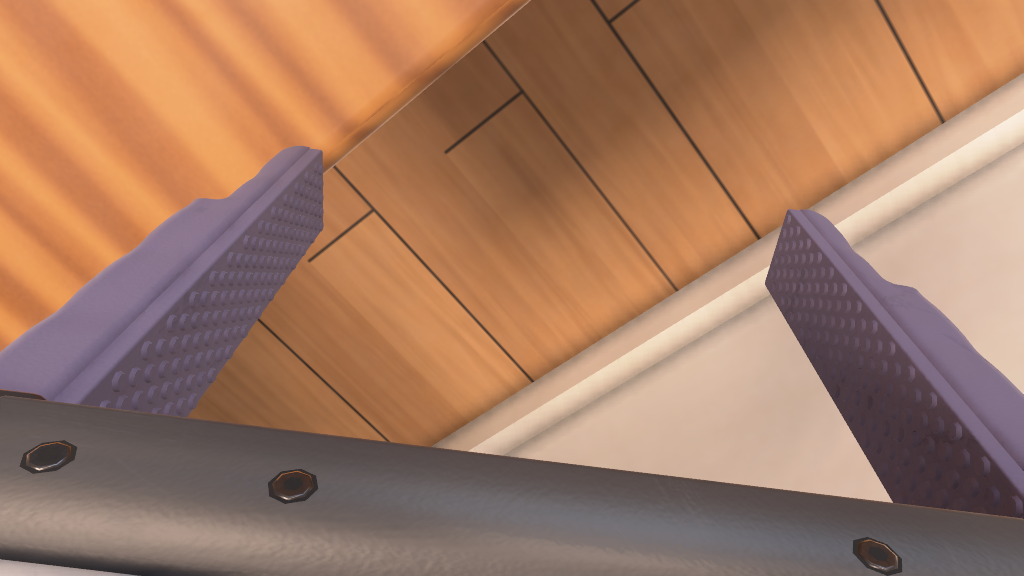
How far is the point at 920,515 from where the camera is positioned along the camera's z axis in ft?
0.259

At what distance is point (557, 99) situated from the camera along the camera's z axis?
99.1 centimetres

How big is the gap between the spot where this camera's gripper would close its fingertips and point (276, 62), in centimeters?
11.4

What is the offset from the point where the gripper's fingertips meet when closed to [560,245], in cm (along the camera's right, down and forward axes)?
(6.2, -4.4, 88.2)

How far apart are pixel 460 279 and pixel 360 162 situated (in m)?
0.230

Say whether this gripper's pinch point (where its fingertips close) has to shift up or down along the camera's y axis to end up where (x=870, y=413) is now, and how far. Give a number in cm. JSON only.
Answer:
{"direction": "down", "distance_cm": 4.5}

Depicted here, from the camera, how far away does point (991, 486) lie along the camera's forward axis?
10.8 cm

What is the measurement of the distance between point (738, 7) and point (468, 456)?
97.3cm

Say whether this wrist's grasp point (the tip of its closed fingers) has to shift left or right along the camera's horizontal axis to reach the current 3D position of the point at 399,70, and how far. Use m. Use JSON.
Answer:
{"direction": "left", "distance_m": 0.049}

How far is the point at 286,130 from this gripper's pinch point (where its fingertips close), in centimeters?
10.9

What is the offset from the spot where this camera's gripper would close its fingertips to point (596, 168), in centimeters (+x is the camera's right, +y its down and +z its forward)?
(10.9, -15.0, 82.5)

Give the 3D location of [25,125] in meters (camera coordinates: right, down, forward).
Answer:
(-0.174, -0.058, 0.260)

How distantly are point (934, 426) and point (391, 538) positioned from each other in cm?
9.9

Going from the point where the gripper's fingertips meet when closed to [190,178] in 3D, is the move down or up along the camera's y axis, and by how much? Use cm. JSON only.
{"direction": "up", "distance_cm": 2.0}

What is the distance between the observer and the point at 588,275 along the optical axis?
1.110 metres

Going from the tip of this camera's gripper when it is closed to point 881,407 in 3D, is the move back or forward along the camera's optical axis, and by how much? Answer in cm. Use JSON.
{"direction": "back", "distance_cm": 6.7}

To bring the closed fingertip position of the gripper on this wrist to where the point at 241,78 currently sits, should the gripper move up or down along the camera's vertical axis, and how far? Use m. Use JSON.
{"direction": "up", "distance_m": 0.052}

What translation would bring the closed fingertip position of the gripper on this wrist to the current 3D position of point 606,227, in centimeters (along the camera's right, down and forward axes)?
(12.8, -6.9, 86.6)

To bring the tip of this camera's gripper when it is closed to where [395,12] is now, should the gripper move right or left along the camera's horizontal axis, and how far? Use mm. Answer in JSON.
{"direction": "left", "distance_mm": 49}

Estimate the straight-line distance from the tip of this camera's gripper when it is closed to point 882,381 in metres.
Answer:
0.097
